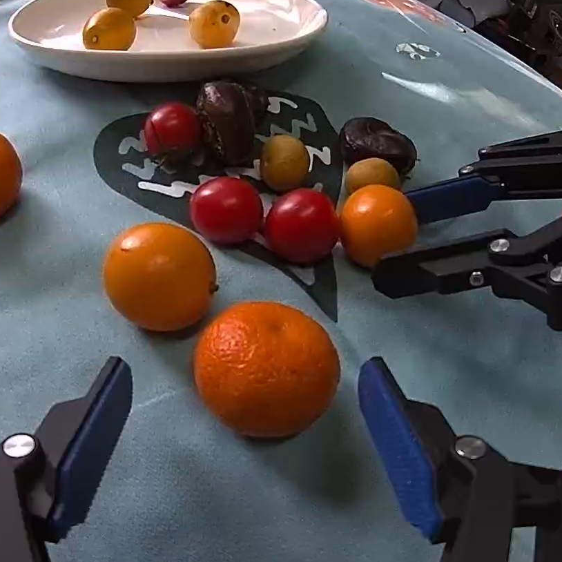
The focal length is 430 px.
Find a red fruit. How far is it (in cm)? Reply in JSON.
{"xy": [304, 224], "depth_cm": 16.6}
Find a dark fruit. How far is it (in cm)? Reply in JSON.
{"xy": [365, 137], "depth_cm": 21.7}
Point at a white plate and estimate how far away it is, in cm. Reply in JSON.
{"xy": [280, 22], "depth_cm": 33.8}
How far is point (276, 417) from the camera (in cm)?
11.2
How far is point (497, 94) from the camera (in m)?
0.332
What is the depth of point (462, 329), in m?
0.165
